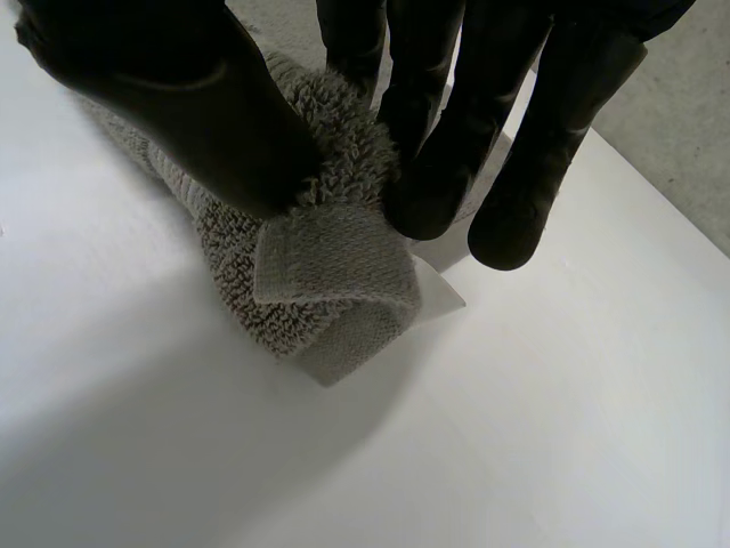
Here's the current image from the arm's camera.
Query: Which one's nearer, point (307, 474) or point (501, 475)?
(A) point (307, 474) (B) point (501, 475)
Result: (A)
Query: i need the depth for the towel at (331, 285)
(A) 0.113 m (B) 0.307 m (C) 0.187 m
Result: (A)
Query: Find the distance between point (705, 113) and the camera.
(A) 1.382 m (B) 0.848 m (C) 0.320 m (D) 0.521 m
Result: (D)
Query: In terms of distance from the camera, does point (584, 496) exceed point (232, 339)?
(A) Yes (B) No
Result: (A)
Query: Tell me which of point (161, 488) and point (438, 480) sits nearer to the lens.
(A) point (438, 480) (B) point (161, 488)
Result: (B)
